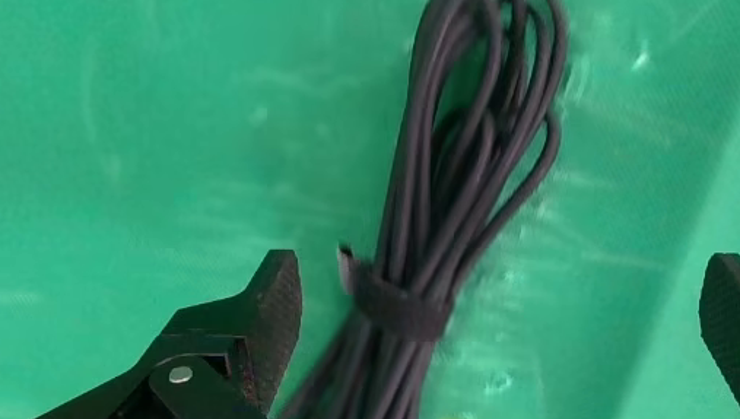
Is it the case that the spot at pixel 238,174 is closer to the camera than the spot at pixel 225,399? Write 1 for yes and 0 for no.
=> 0
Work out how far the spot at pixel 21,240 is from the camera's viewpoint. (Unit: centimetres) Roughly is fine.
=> About 21 cm
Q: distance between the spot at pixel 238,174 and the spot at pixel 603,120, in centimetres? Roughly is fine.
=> About 11 cm
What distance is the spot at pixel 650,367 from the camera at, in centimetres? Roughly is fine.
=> About 19 cm
